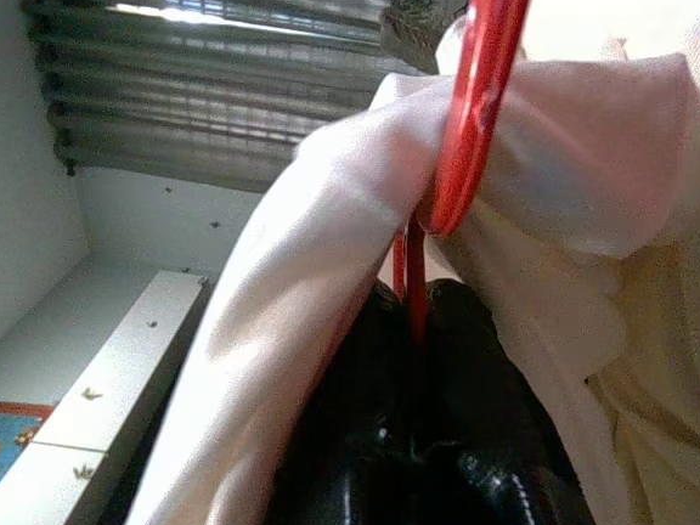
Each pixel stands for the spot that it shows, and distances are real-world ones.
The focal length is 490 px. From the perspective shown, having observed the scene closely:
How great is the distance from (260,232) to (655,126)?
0.235 ft

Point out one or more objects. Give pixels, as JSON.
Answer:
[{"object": "red hanger", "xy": [480, 88]}]

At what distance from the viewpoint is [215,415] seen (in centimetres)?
6.0

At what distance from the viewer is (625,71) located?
0.267ft

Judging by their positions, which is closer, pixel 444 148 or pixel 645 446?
pixel 444 148

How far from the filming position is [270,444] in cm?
6.1

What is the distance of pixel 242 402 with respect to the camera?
6.0 cm

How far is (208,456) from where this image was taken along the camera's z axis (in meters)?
0.06

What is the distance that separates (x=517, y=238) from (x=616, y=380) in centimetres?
6.3

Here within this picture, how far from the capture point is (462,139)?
61mm

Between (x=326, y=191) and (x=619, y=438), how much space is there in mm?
110

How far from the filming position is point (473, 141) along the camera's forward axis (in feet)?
0.20

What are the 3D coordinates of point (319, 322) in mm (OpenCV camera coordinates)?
(-4, 8, 63)

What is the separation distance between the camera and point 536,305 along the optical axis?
3.93 inches

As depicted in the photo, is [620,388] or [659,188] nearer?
[659,188]

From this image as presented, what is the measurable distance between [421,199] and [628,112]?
0.141 ft

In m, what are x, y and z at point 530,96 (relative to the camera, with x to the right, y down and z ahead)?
(0.027, -0.025, 0.071)

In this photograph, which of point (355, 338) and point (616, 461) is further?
point (616, 461)
